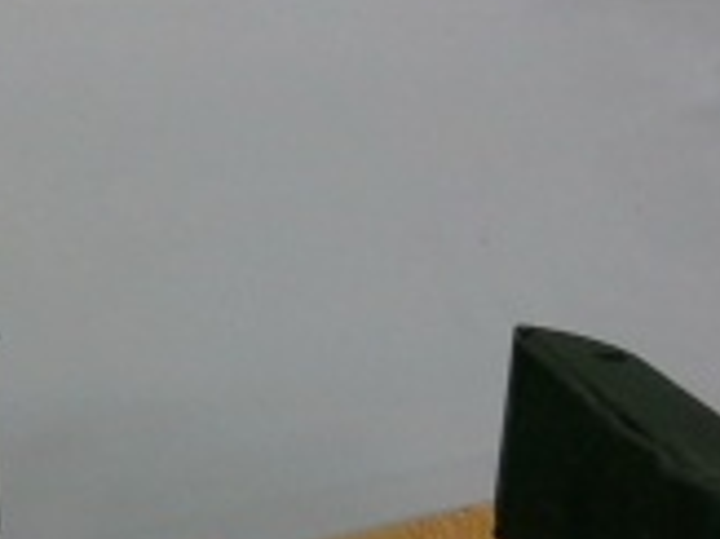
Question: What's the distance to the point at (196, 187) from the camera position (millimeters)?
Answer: 247mm

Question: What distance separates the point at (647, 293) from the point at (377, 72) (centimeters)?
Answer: 10.6cm

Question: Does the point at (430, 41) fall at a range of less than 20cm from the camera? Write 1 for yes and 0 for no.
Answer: 0

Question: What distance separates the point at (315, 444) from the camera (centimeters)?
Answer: 19.7cm

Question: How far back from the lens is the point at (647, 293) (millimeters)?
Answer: 253mm

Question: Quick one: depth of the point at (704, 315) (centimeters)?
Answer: 25.2cm

